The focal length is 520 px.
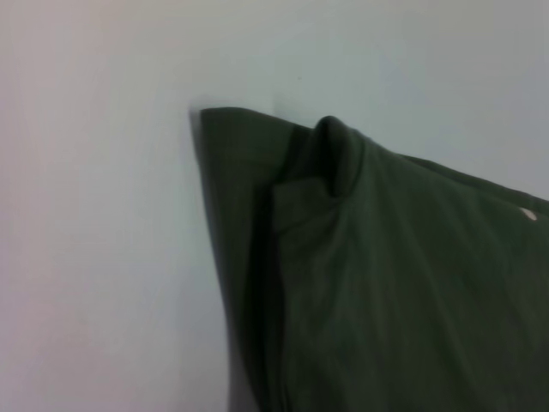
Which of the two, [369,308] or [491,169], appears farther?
[491,169]

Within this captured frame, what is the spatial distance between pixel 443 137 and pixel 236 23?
13.7 centimetres

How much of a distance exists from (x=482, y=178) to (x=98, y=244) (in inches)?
8.85

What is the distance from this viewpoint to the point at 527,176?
33.8cm

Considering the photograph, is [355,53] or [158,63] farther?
[355,53]

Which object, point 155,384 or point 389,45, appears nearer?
point 155,384

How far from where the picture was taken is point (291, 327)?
6.99 inches

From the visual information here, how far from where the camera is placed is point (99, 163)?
163 mm

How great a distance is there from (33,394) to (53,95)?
8.5cm

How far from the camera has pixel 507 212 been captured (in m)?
0.298

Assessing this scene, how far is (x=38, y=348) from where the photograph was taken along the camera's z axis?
14.0 centimetres

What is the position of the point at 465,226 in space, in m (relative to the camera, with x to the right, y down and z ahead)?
(0.101, 0.009, 0.270)

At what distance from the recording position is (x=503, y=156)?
0.324 meters

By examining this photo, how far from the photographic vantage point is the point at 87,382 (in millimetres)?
146

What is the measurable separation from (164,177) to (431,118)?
169 millimetres

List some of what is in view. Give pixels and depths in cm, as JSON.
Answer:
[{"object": "shirt", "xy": [343, 146], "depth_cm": 19.7}]

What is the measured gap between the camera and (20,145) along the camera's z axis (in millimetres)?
150

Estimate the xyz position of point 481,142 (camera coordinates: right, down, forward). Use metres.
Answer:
(0.126, -0.040, 0.312)
